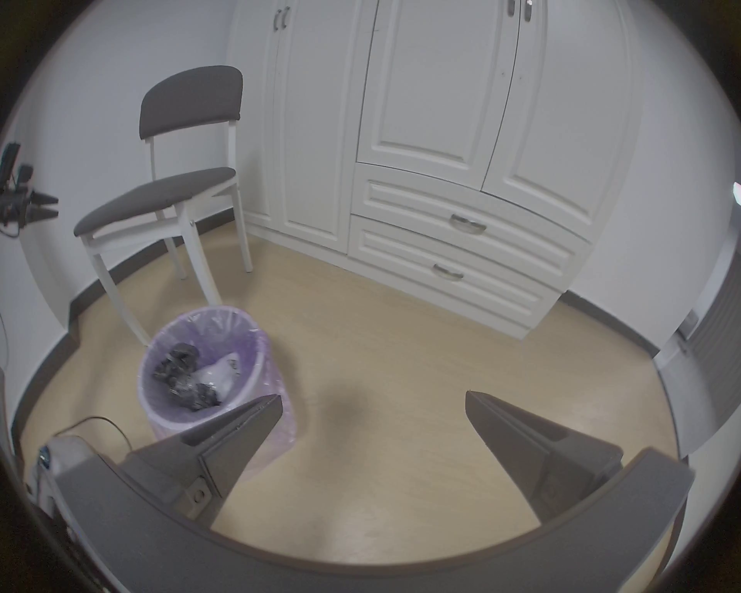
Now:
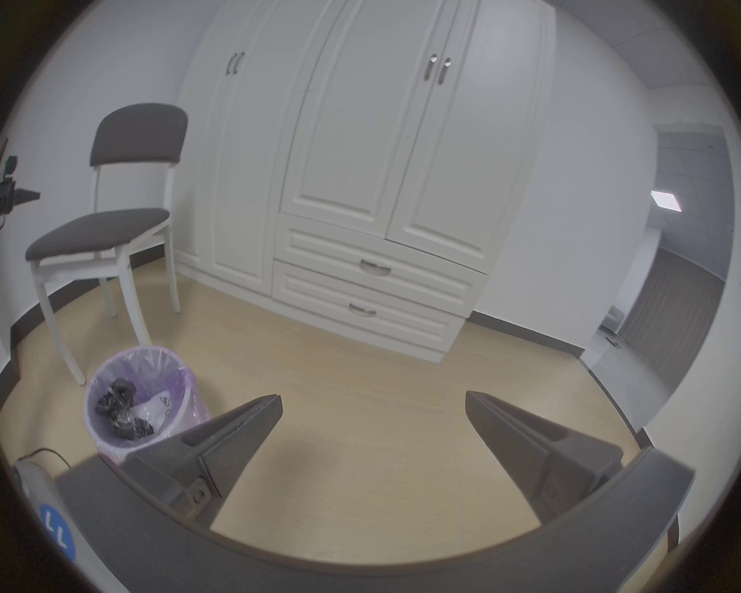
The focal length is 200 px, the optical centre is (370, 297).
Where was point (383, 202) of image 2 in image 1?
[479, 148]
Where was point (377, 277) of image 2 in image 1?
[469, 235]
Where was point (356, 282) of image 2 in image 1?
[444, 240]
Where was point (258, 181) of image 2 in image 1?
[330, 130]
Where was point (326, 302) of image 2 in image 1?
[407, 261]
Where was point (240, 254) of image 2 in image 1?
[313, 211]
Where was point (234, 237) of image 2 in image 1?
[307, 193]
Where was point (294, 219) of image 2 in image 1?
[374, 169]
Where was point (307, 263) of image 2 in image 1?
[388, 218]
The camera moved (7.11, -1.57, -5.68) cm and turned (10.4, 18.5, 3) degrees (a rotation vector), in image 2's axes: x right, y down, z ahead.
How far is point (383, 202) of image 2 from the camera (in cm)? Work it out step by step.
In image 1: (479, 148)
Lens distortion: too large to triangulate
Depth ≈ 61.1 cm
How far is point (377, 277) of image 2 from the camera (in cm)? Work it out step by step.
In image 1: (469, 235)
Lens distortion: too large to triangulate
Depth ≈ 71.1 cm
